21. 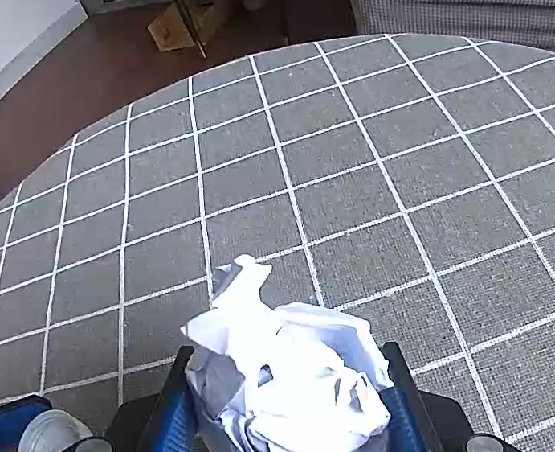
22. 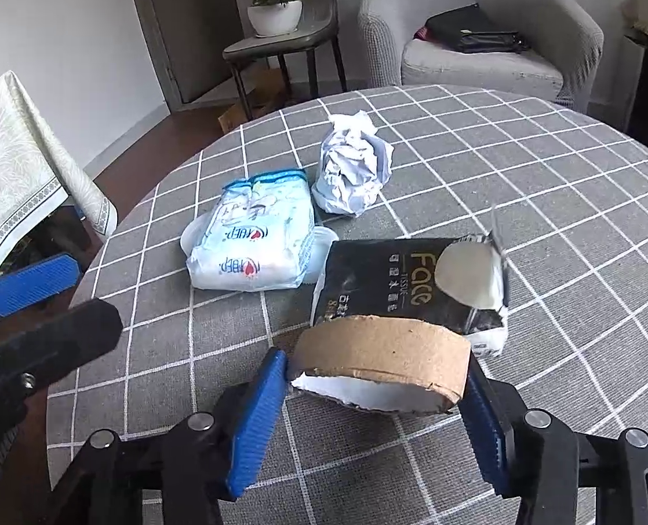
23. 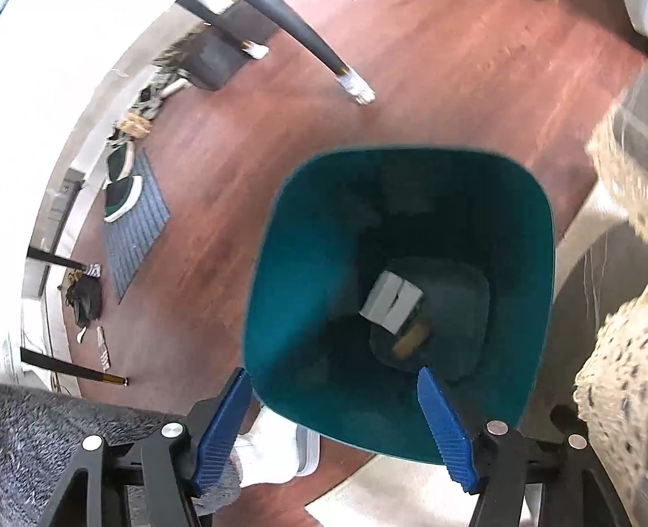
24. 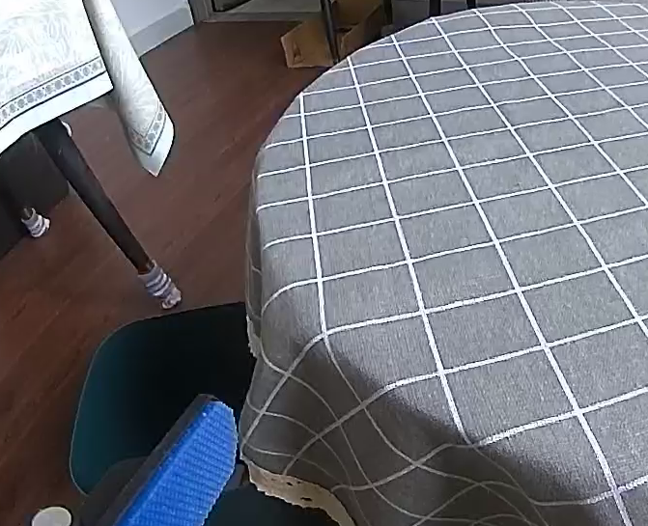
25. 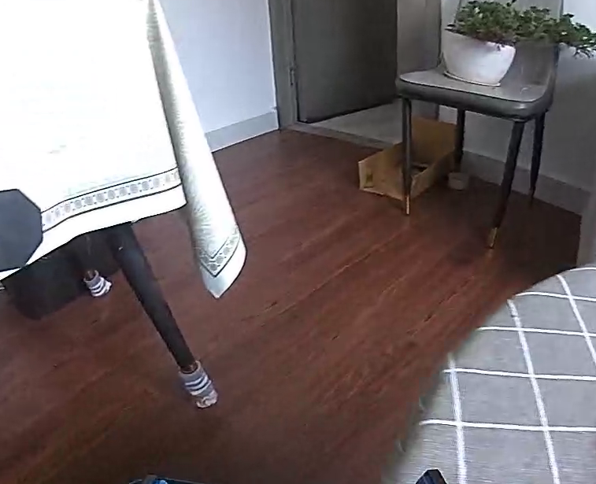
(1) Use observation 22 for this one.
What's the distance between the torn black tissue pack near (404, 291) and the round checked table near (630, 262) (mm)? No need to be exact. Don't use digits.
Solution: one hundred thirty-three millimetres
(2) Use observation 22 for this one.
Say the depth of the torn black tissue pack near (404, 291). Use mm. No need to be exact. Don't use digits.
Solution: one hundred thirty-seven millimetres
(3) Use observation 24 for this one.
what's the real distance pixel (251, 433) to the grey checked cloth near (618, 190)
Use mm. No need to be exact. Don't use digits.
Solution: two hundred thirty-one millimetres
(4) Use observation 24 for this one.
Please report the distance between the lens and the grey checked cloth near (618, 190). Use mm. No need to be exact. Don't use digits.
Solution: two hundred sixty-nine millimetres
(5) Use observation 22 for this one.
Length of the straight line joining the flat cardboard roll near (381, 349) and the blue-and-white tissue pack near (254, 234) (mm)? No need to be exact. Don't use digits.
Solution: ninety-three millimetres
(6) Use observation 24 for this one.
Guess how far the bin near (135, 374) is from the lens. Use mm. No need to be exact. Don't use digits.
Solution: six hundred fifty millimetres
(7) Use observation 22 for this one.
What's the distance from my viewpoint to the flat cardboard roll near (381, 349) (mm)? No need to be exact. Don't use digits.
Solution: ninety-two millimetres
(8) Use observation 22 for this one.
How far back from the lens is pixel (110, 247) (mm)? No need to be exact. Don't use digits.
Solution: two hundred thirty-four millimetres
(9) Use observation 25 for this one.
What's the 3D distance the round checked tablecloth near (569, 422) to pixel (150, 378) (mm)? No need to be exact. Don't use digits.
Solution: eight hundred eighty-eight millimetres
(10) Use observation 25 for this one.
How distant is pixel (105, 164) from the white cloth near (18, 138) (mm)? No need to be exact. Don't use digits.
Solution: one hundred nine millimetres
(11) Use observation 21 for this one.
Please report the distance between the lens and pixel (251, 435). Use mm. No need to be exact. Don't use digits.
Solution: ninety-one millimetres
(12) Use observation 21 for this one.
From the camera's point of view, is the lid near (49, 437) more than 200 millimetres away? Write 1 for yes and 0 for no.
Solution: 0
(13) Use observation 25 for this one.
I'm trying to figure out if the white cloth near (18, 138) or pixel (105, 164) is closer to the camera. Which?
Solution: the white cloth near (18, 138)
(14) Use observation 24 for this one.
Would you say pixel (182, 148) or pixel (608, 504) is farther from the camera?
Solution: pixel (182, 148)
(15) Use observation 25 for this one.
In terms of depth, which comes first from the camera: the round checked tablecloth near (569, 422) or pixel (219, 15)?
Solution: the round checked tablecloth near (569, 422)
